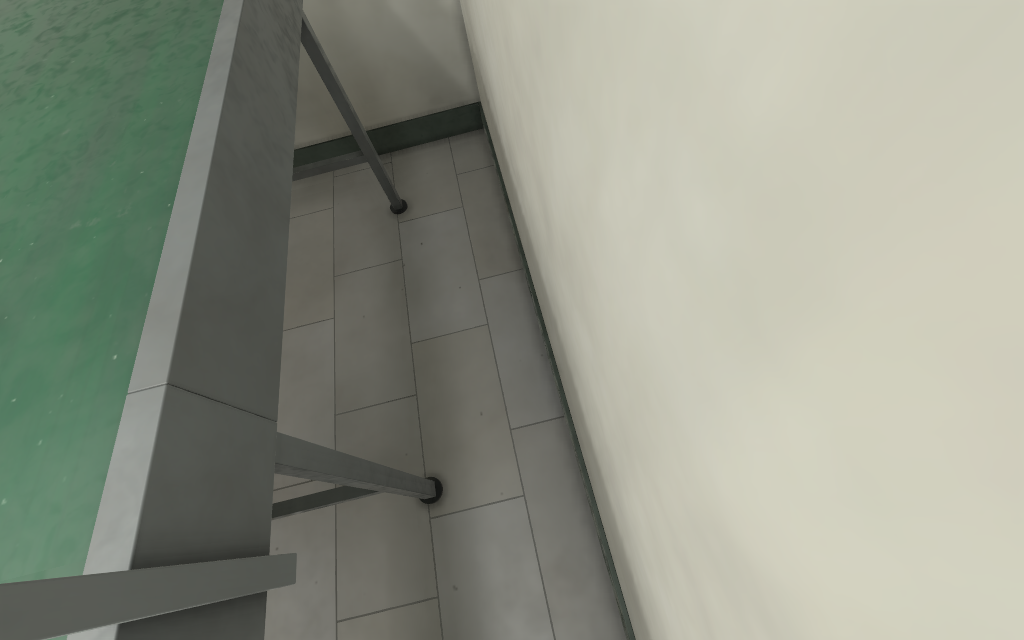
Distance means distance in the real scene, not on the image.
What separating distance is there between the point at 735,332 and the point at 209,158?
0.638 meters

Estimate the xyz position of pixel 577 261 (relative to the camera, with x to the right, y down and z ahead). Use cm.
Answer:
(6.8, -6.1, 41.9)

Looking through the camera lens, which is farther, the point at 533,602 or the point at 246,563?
the point at 533,602

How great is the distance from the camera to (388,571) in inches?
41.23

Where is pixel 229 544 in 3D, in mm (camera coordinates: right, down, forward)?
(-280, 222, 399)

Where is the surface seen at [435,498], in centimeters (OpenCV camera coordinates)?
(-20.9, 48.8, 110.2)

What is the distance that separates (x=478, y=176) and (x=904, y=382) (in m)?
1.690

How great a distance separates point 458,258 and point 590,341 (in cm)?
108.0

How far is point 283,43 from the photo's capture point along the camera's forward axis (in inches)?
32.99

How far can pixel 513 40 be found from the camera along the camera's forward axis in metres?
0.470

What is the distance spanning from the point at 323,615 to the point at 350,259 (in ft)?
3.658

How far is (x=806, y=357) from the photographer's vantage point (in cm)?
11.2

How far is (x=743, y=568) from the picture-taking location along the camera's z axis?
0.630 ft

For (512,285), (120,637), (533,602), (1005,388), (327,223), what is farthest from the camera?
(327,223)

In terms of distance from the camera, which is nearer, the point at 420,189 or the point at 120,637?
the point at 120,637

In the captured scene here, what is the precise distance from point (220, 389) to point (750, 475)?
0.496 metres

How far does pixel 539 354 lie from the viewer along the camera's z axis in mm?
1266

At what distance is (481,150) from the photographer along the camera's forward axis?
5.630 ft

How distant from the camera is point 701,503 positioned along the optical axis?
22.8 centimetres

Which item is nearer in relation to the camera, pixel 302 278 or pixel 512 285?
pixel 512 285

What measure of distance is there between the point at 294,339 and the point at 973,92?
1.582m

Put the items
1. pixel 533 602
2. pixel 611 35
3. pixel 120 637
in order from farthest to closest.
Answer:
1. pixel 533 602
2. pixel 120 637
3. pixel 611 35

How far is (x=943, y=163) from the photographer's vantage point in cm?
6.7
